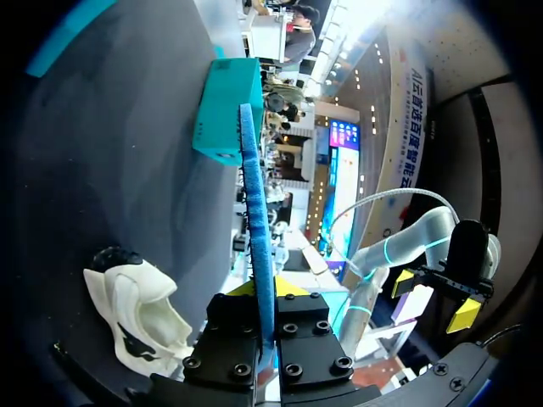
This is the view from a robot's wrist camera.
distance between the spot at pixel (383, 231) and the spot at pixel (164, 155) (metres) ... 6.9
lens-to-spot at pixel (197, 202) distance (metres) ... 0.5
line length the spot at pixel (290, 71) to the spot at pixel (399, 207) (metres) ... 6.3
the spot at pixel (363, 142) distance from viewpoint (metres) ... 6.6
